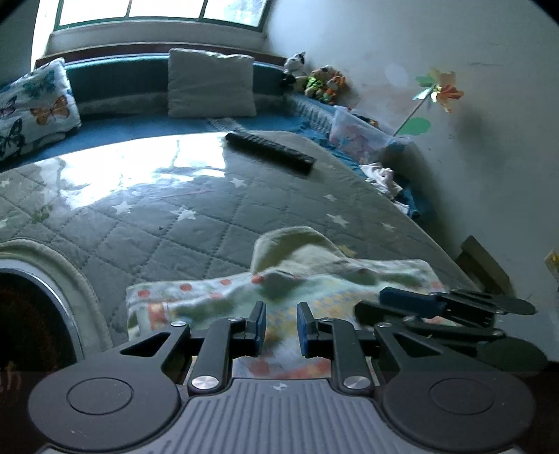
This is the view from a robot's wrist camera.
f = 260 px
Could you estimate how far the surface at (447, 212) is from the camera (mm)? 1242
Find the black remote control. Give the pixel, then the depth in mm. (269, 152), 432 millimeters
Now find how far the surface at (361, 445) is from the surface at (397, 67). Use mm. 1783
